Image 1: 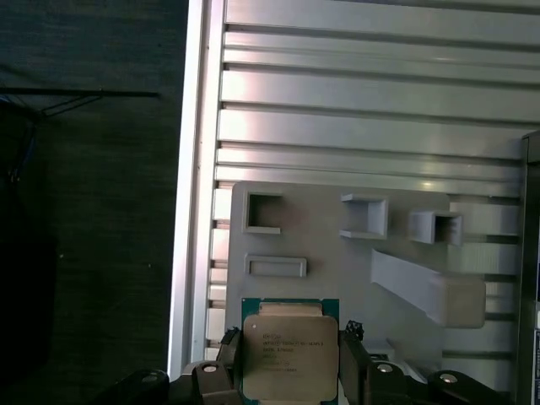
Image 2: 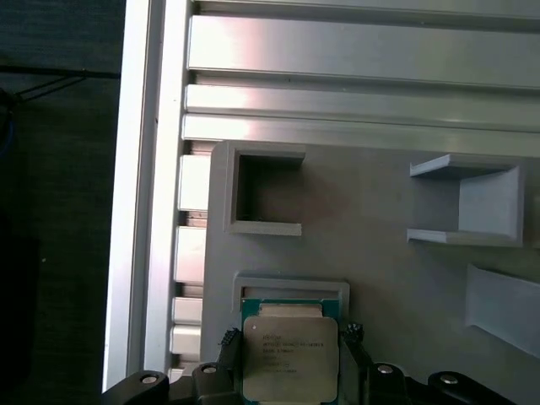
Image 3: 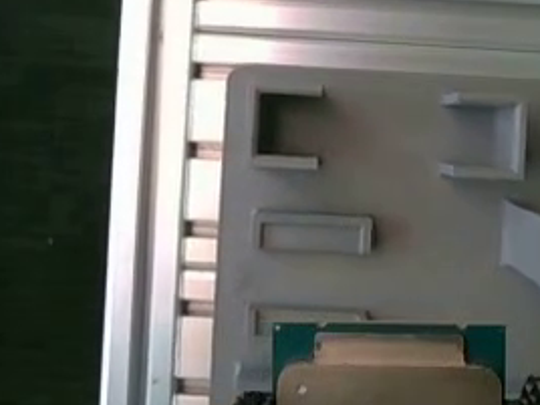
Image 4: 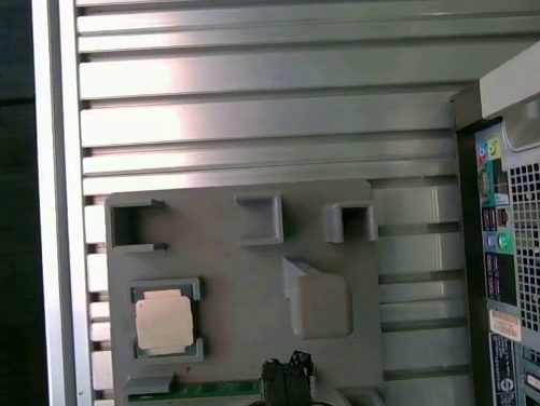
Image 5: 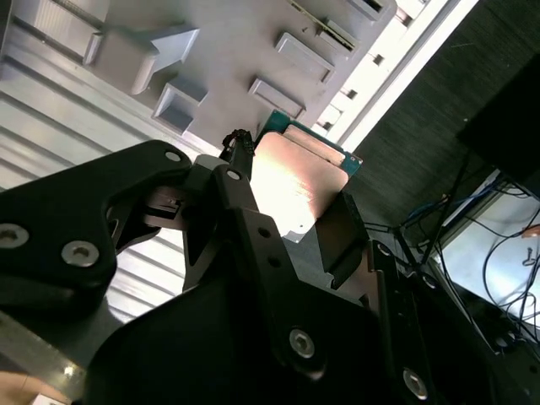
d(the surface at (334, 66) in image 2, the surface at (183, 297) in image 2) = 155 millimetres.
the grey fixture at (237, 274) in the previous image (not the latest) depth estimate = 344 millimetres.
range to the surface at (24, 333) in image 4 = 1137 millimetres.
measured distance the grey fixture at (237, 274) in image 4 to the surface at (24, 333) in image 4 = 1068 millimetres.
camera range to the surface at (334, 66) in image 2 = 187 millimetres.
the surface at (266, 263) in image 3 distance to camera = 402 millimetres.
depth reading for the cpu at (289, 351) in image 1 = 150 millimetres.
